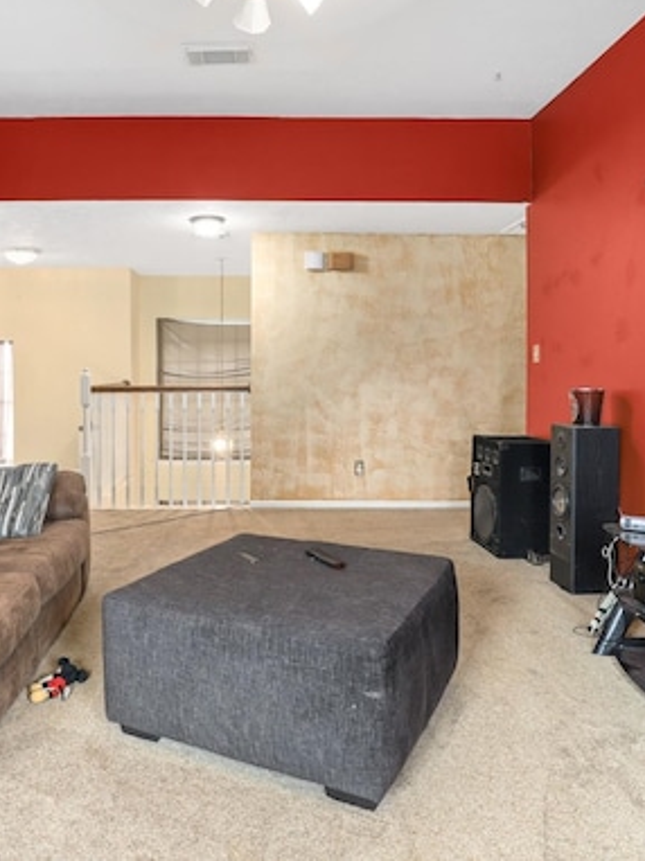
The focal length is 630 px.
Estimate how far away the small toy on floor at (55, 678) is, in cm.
222.3
